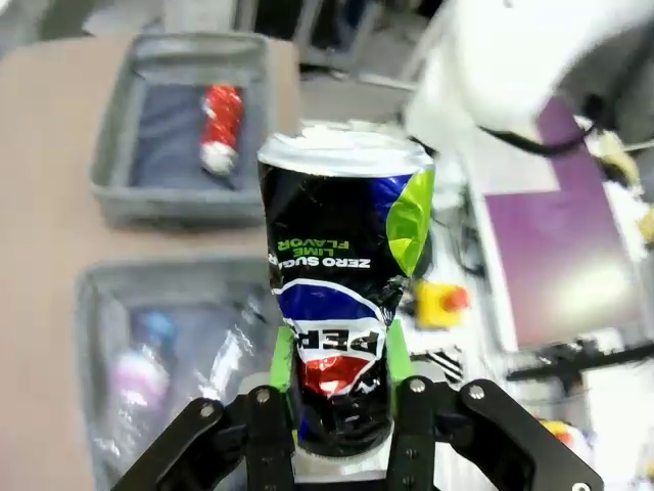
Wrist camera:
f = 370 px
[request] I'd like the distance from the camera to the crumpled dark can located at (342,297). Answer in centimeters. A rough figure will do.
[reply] 12 centimeters
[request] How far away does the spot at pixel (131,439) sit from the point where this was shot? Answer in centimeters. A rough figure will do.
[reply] 31 centimeters
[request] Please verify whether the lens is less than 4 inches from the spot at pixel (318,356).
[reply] nope
